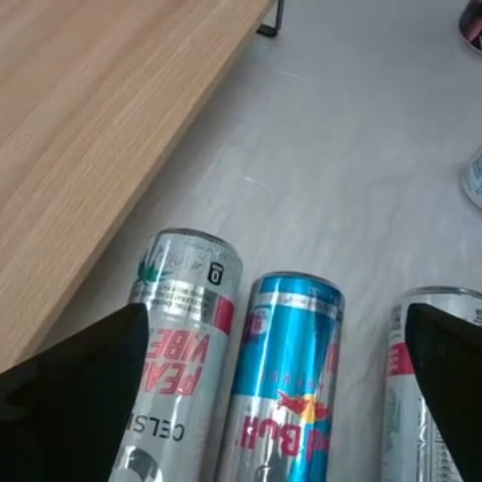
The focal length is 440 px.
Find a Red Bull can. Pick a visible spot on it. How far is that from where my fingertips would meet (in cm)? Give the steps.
Where the fingertips would meet: pixel (274, 321), depth ≈ 11.0 cm
Red Bull can: pixel (276, 441), depth ≈ 19.2 cm
Forward = object depth - fingertip depth = 19.2 - 11.0 = 8.2 cm
Right of the fingertips ≈ 0.9 cm
Down from the fingertips ≈ 6.8 cm
Straight-line distance = sqrt(forward^2 + right^2 + down^2) = sqrt(8.2^2 + 0.9^2 + 6.8^2) = 10.7 cm
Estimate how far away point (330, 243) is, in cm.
28.9
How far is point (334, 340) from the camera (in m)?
0.217
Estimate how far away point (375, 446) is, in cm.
23.9
